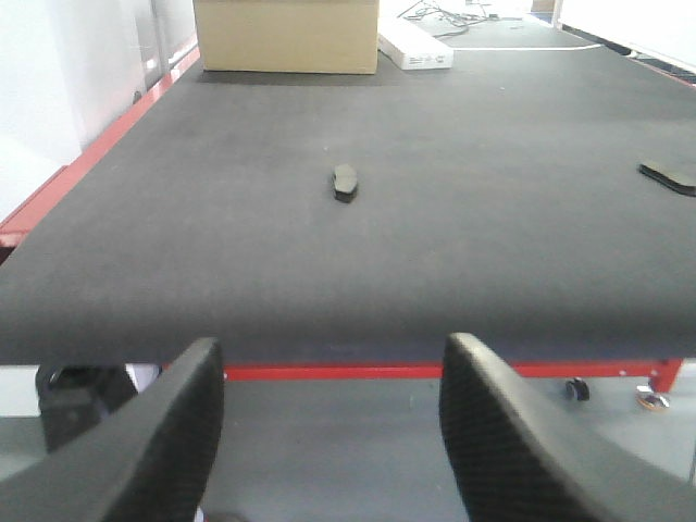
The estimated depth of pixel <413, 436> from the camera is 53 in.
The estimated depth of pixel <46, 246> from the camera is 25 in.
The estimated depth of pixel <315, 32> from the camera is 53 in.
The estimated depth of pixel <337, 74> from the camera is 55 in.
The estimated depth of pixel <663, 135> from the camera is 39 in.
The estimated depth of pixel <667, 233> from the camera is 27 in.
